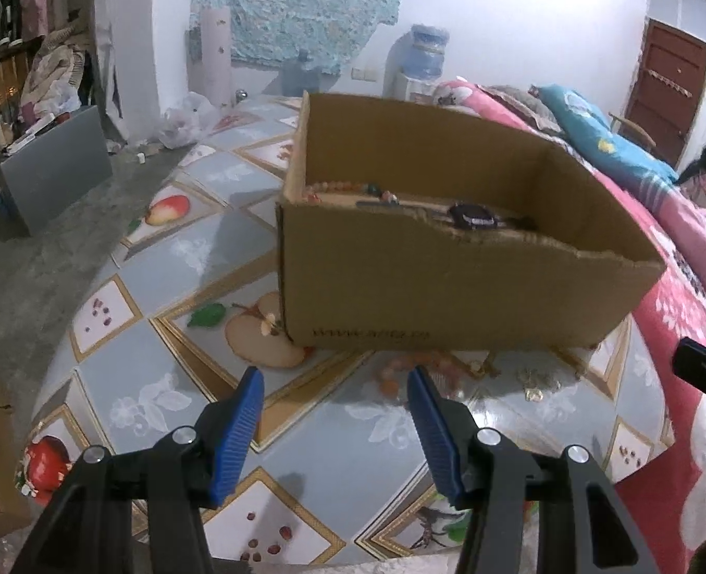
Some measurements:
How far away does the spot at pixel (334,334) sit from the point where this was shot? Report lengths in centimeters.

It's about 20.0 cm away.

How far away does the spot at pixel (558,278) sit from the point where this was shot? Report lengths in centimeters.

It's about 16.6 cm away.

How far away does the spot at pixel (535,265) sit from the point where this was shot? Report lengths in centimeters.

It's about 15.6 cm away.

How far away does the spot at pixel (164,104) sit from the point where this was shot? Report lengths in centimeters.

It's about 138.8 cm away.

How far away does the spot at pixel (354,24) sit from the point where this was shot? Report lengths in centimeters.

It's about 156.1 cm away.

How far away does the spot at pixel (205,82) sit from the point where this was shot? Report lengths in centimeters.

It's about 156.9 cm away.

